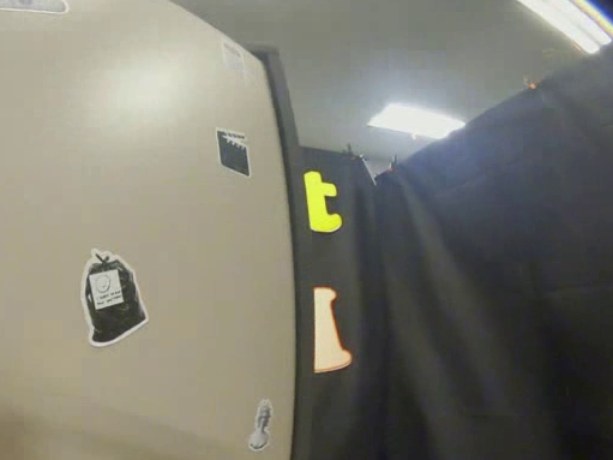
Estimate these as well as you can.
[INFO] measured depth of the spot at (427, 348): 1.174 metres
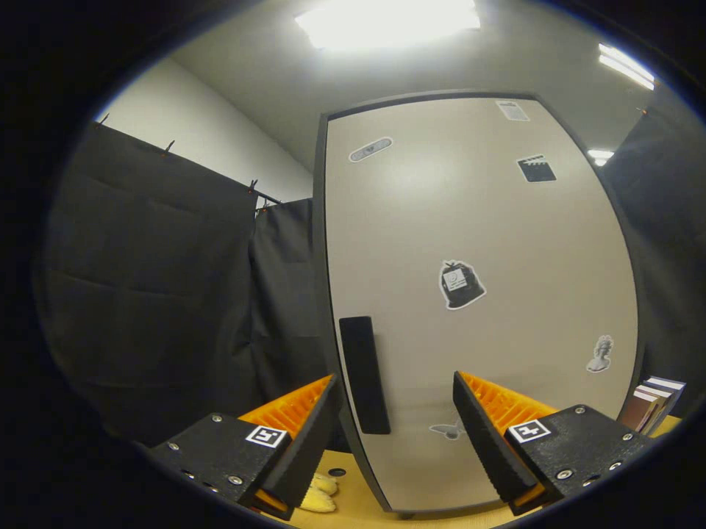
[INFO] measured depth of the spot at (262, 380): 0.855 metres
